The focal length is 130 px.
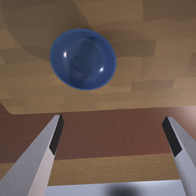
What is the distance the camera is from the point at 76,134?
37.2 cm

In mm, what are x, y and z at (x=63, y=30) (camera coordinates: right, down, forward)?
(-50, -98, 186)

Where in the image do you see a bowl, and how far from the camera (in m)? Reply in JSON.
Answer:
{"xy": [83, 59], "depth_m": 0.210}

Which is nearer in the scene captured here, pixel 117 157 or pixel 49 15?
pixel 49 15

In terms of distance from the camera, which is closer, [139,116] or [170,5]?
[170,5]

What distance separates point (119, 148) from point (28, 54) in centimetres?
37.4

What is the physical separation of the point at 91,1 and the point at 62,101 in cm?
19.2

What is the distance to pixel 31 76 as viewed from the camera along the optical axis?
0.24 metres

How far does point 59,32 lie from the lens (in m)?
0.19

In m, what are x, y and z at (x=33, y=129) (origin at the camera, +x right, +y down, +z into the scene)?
(-0.178, 0.088, 0.358)

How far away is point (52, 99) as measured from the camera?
278 millimetres

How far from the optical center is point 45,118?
32.5 cm

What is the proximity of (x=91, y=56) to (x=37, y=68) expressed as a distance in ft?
0.32

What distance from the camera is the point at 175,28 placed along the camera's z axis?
177 mm

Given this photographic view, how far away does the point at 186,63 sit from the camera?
21.2cm

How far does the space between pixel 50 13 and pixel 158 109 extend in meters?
0.28

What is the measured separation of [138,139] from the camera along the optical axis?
386mm

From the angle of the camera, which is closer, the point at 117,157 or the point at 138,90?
the point at 138,90
